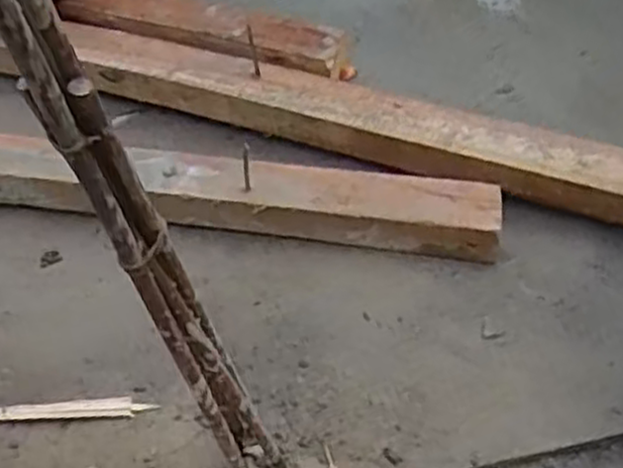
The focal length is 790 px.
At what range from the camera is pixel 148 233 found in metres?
0.325

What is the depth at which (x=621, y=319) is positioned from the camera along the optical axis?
625 mm

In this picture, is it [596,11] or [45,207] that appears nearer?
[45,207]

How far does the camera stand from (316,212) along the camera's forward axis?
2.182 feet

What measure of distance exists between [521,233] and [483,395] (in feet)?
0.521

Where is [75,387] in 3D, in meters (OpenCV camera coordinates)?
(-0.180, 0.117, 0.593)

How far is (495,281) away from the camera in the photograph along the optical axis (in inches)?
25.69

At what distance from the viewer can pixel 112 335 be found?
63.2cm

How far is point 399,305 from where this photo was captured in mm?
635

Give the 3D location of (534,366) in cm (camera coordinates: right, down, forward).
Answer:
(16.7, 9.9, 59.9)

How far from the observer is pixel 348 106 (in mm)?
725

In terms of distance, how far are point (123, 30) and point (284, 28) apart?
0.180 meters

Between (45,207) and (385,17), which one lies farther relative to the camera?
(385,17)

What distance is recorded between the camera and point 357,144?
72.1 cm

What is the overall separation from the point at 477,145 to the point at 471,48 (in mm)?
200

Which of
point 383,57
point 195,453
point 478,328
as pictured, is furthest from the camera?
point 383,57

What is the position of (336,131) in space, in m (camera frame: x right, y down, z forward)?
(0.023, -0.094, 0.721)

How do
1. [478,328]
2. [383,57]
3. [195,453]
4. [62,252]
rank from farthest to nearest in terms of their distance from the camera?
[383,57] → [62,252] → [478,328] → [195,453]

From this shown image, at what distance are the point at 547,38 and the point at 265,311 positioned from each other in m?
0.469

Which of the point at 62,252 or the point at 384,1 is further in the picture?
the point at 384,1

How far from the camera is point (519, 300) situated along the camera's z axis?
639mm

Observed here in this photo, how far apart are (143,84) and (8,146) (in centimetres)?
15.3

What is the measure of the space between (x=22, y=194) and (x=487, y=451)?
45.8cm
